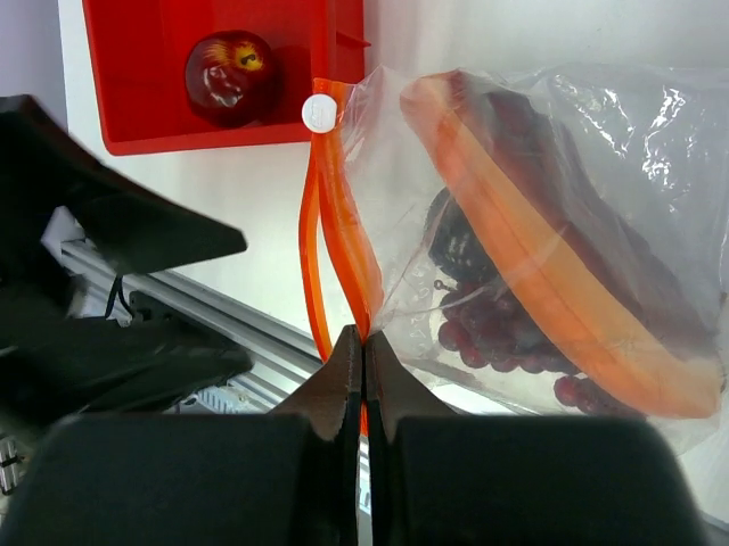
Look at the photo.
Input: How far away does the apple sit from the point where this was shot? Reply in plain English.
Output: Looking through the camera, the apple is about 13.8 inches away.
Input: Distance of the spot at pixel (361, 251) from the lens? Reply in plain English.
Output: The distance between the camera and the spot at pixel (361, 251) comes out to 5.2 inches.
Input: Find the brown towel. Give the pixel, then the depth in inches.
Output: This image doesn't seem to have a brown towel in it.
